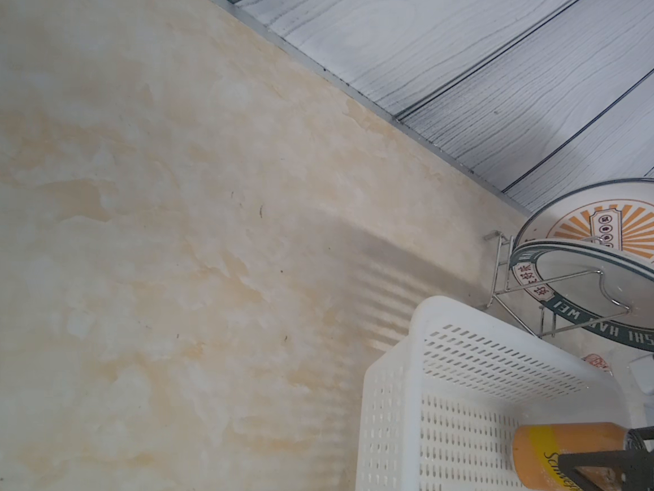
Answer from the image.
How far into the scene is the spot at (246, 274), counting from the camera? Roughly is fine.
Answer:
Roughly 31 cm.
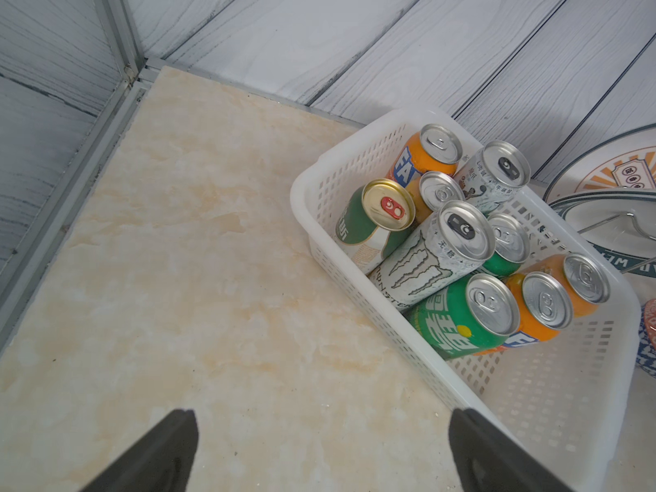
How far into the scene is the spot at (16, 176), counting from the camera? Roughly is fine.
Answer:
Roughly 28 cm.
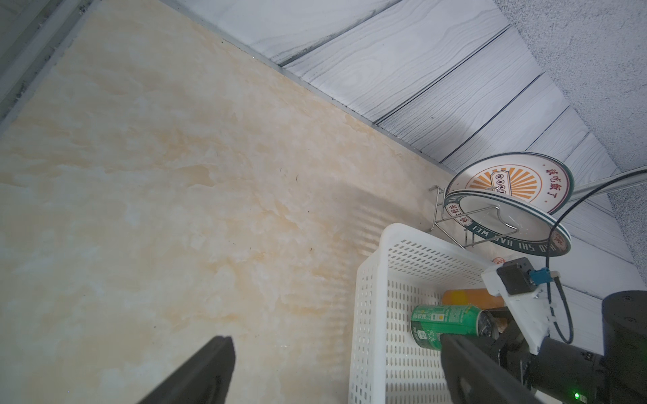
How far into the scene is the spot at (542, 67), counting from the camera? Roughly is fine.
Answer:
Roughly 39 cm.
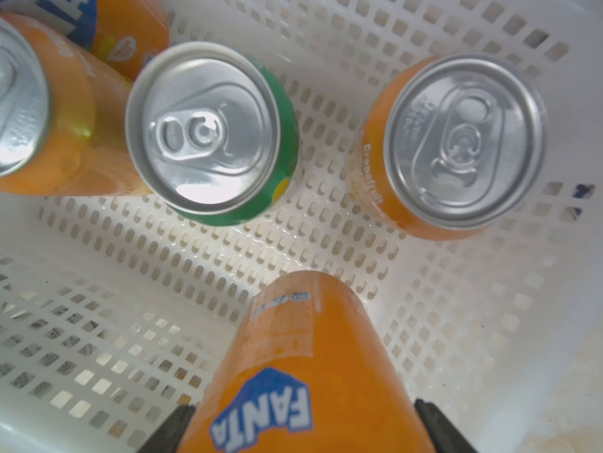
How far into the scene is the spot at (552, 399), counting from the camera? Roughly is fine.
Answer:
Roughly 23 cm.
